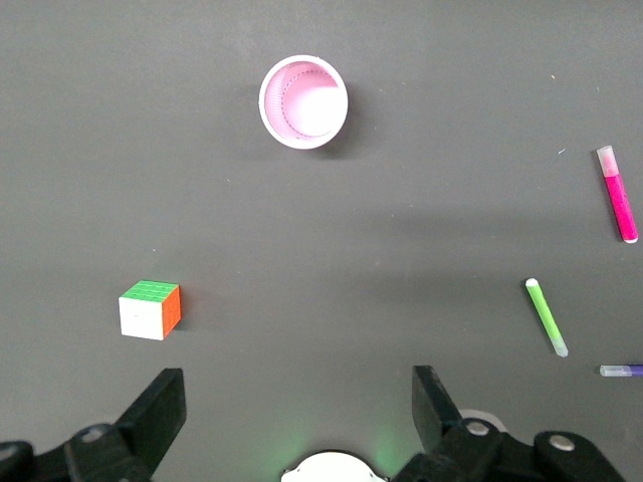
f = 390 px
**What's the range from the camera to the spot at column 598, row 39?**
0.432 m

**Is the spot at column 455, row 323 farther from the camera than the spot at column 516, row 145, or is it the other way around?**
the spot at column 455, row 323

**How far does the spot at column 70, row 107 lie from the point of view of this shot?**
0.508 m

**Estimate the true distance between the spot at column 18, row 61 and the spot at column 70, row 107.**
0.079 m

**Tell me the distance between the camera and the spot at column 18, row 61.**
0.494 m

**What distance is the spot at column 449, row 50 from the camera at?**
0.448 m

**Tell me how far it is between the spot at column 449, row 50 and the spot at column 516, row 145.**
0.140 m

